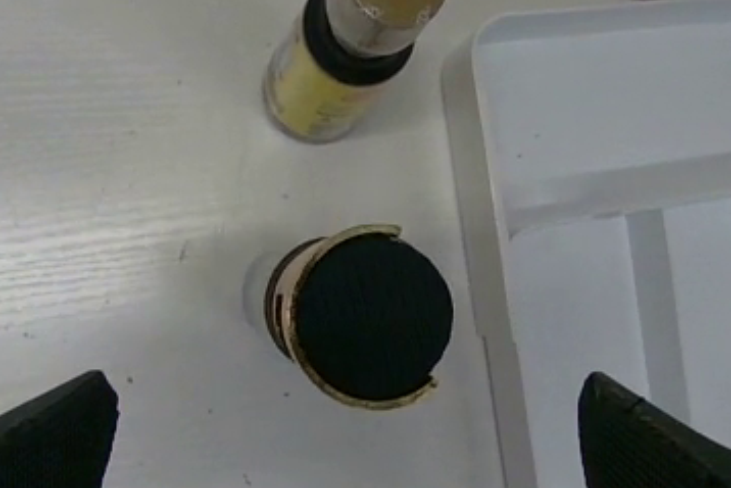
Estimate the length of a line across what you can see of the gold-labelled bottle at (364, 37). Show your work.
Actual size: about 3.4 cm
Edge pixels: (308, 2), (405, 63)
Size in the image = sqrt((405 - 308)^2 + (63 - 2)^2) = 115 px
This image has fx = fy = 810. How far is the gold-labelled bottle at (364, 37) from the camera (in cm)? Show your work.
Depth = focal length * actual size / size in the image = 810 * 3.4 / 115 = 23.9 cm
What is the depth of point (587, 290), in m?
0.381
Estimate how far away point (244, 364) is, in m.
0.348
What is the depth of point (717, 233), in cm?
39.6
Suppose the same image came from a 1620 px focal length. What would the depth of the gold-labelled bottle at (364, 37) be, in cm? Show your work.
Depth = focal length * actual size / size in the image = 1620 * 3.4 / 115 = 47.9 cm
